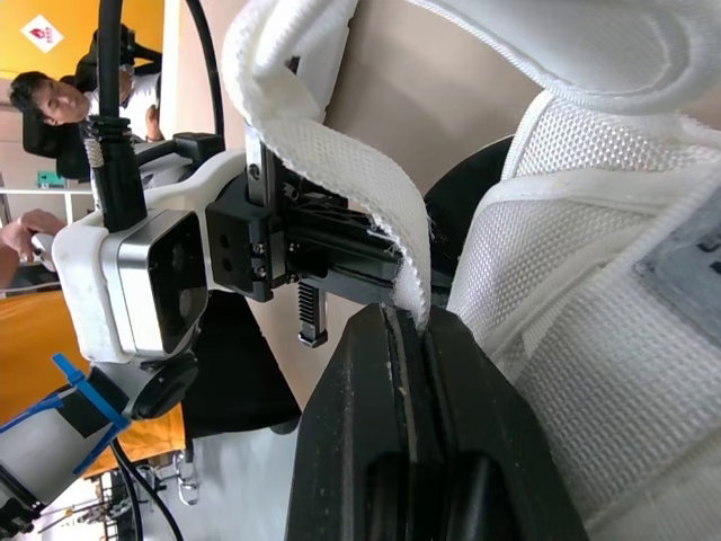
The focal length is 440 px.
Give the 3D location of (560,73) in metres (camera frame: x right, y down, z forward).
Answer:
(0.037, -0.038, 0.083)

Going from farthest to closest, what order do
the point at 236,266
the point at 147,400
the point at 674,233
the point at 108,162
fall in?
the point at 147,400, the point at 236,266, the point at 108,162, the point at 674,233

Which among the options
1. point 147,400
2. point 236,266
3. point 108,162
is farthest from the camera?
point 147,400

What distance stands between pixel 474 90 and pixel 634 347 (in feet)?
0.474

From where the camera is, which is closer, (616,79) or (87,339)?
(616,79)

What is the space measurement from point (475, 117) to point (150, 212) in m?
0.131

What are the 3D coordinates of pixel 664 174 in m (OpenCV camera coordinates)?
(0.053, -0.017, 0.077)

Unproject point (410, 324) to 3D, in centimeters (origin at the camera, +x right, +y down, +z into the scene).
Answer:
(0.9, 0.9, 8.3)

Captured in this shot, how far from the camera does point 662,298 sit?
0.221 ft

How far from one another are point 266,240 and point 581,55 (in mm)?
123

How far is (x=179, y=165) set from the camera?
204 millimetres

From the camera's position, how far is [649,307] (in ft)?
0.216

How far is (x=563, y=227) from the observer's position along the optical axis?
91 mm

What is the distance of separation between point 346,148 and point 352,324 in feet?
0.102

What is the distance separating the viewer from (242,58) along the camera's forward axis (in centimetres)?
6.4

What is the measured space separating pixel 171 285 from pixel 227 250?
3.2 centimetres

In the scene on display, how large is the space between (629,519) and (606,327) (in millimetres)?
27

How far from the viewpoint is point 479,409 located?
62mm

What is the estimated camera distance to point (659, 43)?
0.066 m

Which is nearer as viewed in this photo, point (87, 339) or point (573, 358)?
point (573, 358)

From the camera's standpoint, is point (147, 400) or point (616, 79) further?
point (147, 400)

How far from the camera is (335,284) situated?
176 mm

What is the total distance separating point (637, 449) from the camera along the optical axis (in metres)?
0.064
